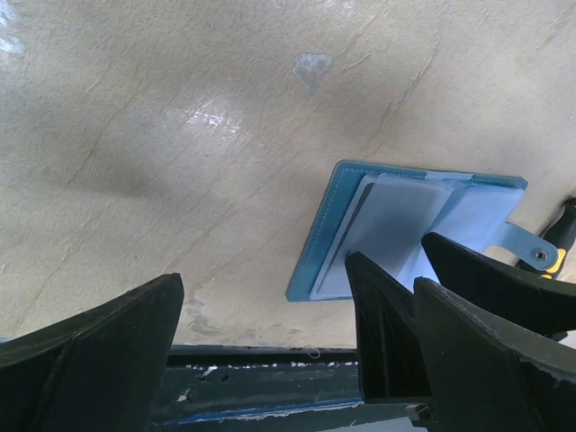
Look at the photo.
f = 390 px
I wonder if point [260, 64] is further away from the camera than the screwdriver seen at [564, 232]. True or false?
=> false
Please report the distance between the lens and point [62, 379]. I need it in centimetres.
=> approx. 8.0 centimetres
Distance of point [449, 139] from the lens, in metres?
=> approx. 0.213 metres
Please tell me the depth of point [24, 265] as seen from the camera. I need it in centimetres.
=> approx. 17.3 centimetres
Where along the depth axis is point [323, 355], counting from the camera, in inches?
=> approx. 12.5 inches
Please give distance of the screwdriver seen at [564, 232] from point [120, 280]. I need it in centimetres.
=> approx. 33.0 centimetres
